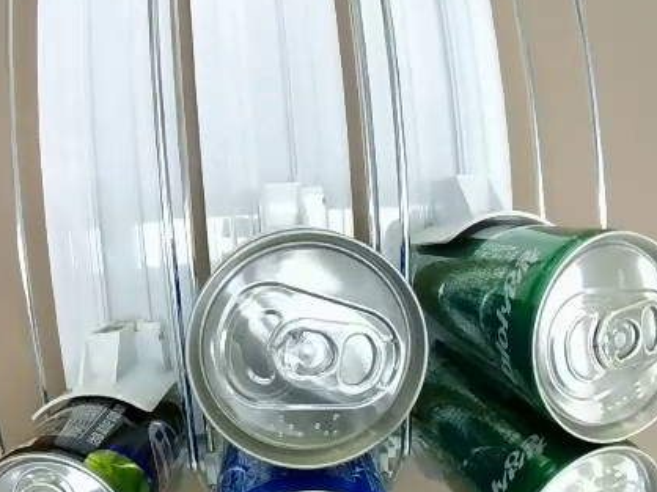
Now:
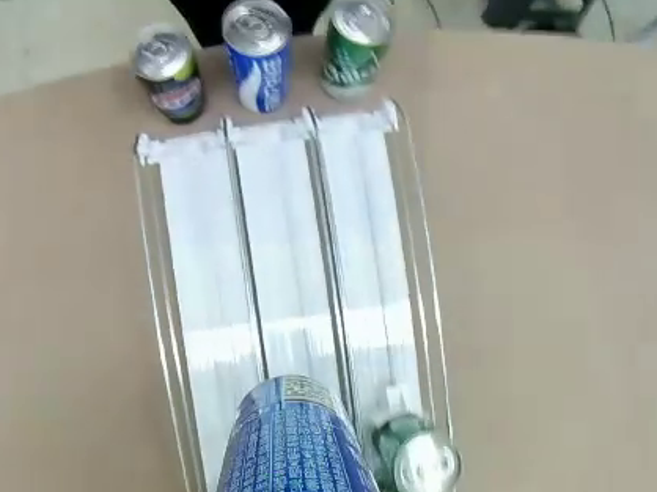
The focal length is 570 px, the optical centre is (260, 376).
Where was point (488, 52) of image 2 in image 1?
out of view
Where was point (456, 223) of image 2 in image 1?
out of view
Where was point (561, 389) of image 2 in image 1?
out of view
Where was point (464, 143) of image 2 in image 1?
out of view
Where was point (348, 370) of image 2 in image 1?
[368, 147]
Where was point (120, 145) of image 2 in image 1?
out of view
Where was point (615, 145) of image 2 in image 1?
out of view
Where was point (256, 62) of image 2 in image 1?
out of view
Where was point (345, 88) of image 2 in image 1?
out of view
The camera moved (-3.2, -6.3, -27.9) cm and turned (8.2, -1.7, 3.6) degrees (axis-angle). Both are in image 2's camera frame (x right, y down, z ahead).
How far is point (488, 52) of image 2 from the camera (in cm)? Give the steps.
In image 1: out of view, so can't triangulate
Depth by eye ≈ 48.3 cm
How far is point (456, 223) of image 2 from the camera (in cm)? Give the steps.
In image 1: out of view, so can't triangulate
Depth by eye ≈ 50.8 cm
